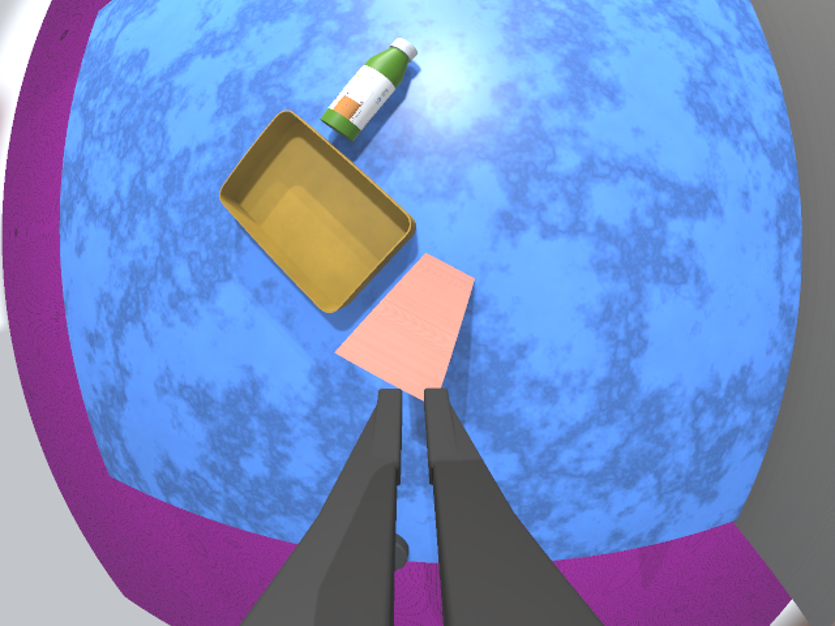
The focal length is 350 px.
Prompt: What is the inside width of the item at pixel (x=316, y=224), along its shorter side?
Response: Approx. 13.0 cm

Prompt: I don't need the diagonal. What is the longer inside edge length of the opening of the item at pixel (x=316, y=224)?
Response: Approx. 20.4 cm

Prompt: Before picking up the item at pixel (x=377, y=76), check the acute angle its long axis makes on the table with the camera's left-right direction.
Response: Approx. 53 deg

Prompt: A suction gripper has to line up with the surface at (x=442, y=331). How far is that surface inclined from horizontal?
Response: Approx. 75 deg

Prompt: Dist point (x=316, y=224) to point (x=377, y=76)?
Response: Approx. 18.0 cm

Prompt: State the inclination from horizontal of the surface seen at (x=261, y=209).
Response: Approx. 0 deg

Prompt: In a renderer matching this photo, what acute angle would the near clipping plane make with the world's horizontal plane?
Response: Approx. 12 deg

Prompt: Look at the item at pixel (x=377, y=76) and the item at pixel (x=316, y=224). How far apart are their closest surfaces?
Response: Approx. 1.2 cm

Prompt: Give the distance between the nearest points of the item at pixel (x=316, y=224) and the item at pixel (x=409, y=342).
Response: Approx. 2.3 cm

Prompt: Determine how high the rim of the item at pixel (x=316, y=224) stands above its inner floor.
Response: Approx. 3.7 cm

